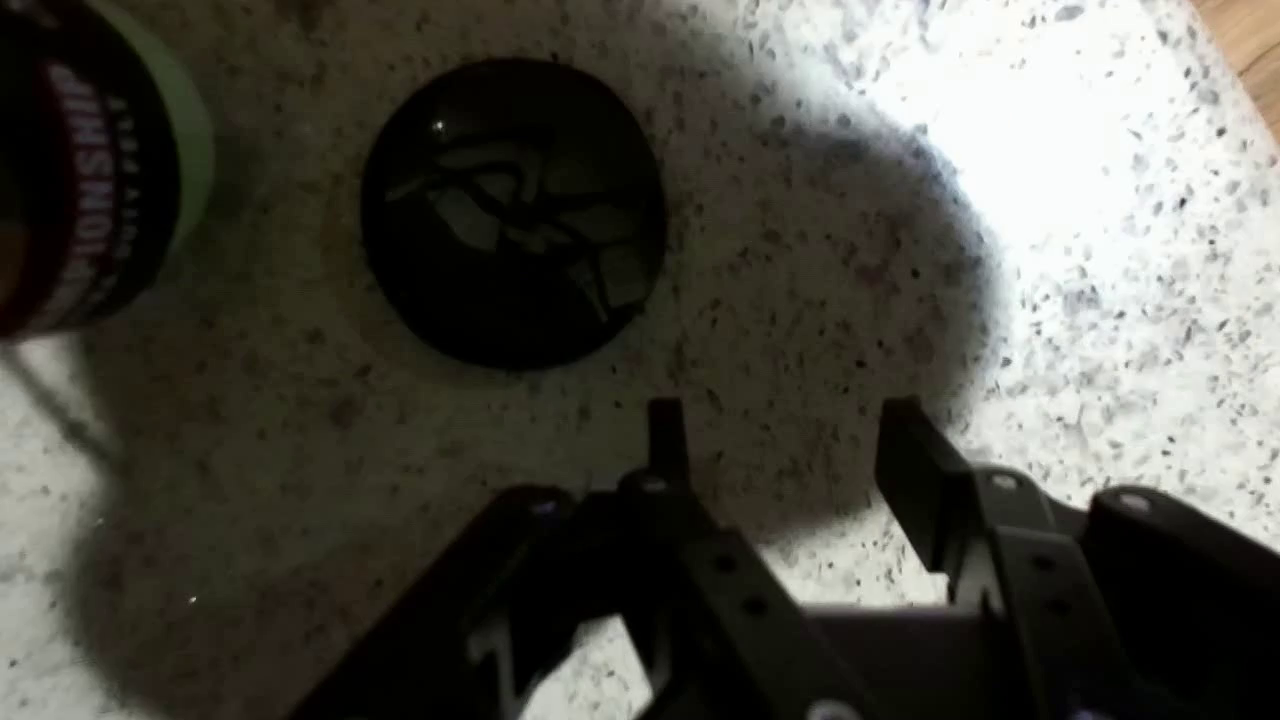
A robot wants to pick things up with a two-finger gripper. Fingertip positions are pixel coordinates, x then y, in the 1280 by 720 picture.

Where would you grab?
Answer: [[465, 37], [567, 386]]

